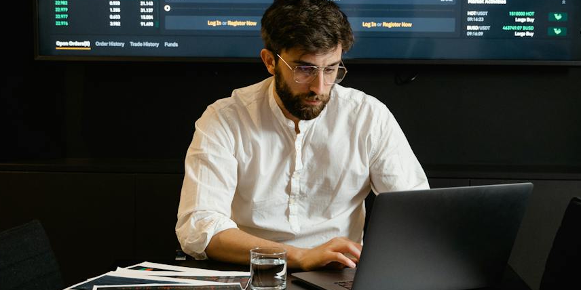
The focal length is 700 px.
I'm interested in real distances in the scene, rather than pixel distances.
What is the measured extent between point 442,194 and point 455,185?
1.51 meters

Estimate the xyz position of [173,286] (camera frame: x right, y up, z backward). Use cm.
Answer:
(-22, -27, -135)

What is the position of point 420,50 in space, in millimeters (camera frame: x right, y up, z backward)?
(533, 388, -2882)

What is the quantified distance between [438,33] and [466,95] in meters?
0.33

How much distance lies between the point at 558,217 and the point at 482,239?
1496 mm

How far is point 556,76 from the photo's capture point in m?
3.01

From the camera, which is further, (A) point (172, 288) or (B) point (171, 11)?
(B) point (171, 11)

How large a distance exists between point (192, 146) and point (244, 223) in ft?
0.91

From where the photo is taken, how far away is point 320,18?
6.05 ft

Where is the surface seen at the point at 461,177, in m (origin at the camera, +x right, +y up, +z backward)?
(0.67, -0.13, -2.74)

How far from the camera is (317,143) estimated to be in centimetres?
203

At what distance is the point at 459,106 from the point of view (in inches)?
120

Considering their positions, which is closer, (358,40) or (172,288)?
(172,288)

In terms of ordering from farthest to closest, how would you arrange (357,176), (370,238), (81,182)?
(81,182) > (357,176) > (370,238)

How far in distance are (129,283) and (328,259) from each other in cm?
40

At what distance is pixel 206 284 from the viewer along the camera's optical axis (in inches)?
53.9

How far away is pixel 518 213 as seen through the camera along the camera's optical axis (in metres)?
1.40

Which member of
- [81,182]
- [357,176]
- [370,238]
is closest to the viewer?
[370,238]

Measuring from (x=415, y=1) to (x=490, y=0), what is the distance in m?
0.30

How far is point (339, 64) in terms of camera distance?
1.94 meters

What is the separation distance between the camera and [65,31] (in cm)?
293

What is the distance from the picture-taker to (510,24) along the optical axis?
286 cm

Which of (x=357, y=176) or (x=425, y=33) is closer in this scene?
(x=357, y=176)
